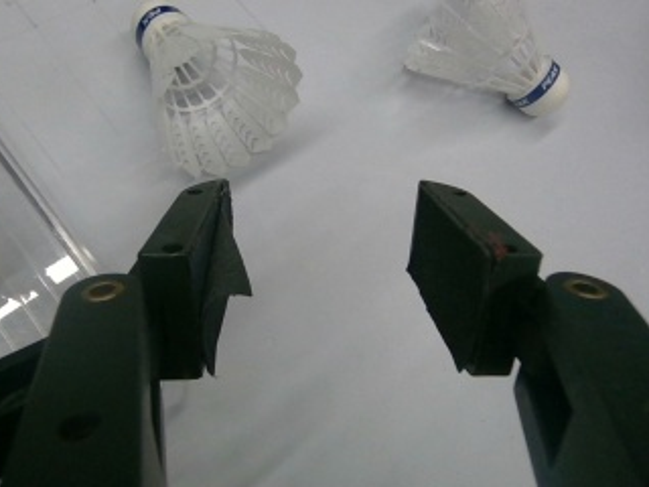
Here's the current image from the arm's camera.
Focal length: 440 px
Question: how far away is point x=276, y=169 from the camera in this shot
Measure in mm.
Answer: 199 millimetres

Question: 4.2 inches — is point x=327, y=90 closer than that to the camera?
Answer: no

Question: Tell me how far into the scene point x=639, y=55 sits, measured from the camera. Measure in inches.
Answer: 10.8 inches

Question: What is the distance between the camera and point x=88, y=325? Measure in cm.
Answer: 6.6 centimetres

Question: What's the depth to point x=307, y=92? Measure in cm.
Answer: 21.6 centimetres

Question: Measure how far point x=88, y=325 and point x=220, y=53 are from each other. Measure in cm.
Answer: 16.0 centimetres

